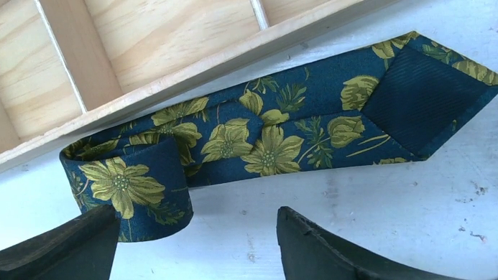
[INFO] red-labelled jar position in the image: can't see any red-labelled jar
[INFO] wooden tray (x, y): 191,80
